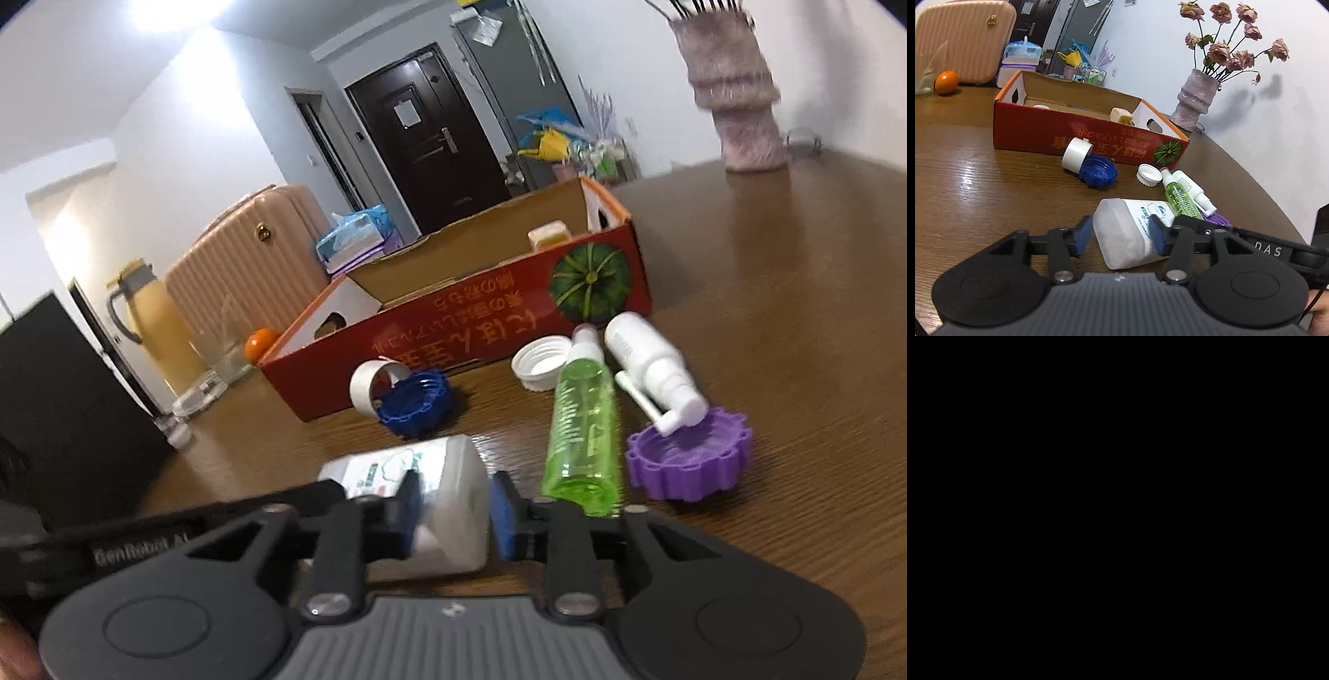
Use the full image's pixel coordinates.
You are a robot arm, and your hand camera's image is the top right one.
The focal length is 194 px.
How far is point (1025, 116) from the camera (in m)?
0.209
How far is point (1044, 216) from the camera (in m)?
0.182
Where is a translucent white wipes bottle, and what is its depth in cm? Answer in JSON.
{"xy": [1132, 230], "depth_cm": 14.2}
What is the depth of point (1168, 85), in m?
1.117
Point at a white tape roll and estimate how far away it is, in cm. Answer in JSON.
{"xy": [1077, 155], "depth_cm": 23.0}
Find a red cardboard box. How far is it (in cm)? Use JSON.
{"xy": [1070, 137], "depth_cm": 25.5}
